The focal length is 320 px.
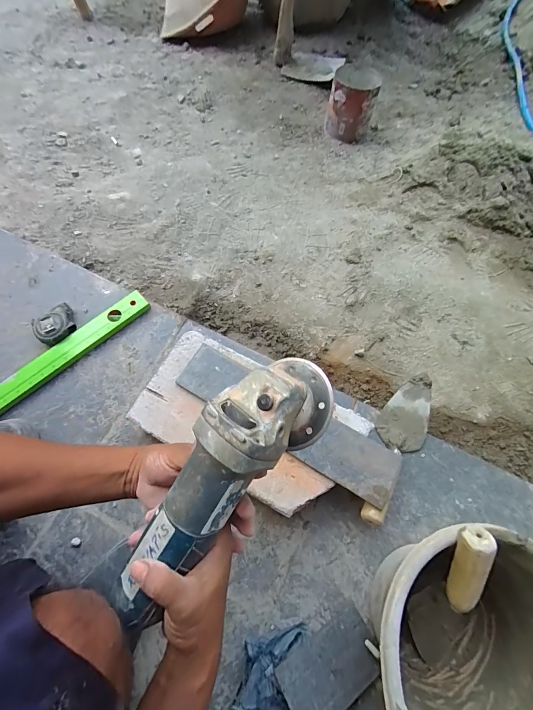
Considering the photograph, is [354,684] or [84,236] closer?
[354,684]

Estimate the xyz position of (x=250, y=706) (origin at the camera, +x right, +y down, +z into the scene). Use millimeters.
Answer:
(-22, 493, 446)

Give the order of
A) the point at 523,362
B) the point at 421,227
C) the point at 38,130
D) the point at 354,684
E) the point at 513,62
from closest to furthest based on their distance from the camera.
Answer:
the point at 354,684 → the point at 523,362 → the point at 421,227 → the point at 38,130 → the point at 513,62

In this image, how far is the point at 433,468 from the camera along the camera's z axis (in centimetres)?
60.9

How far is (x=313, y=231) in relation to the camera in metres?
0.93

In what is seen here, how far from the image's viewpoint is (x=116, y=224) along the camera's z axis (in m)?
0.85

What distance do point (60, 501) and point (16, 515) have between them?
40 mm

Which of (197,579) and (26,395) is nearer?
(197,579)

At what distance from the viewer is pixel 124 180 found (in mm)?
930

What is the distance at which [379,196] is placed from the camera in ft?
3.29

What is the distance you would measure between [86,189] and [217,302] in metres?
0.53

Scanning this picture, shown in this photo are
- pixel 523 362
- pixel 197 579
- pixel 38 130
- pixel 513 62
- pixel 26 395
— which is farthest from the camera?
pixel 513 62

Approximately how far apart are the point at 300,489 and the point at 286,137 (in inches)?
46.01

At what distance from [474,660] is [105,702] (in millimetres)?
593

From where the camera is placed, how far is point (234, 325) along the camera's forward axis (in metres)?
0.81

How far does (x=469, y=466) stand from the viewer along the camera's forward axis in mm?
611

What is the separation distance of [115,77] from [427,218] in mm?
1343

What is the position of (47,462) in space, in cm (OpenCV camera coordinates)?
(-22.5, 11.1, 32.8)

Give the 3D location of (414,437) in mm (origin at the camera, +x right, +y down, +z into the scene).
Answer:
(288, 160, 622)

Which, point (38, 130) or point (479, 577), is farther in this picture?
point (38, 130)

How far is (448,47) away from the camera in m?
1.46

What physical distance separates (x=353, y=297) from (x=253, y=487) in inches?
21.50

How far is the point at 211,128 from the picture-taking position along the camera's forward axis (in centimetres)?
112.8
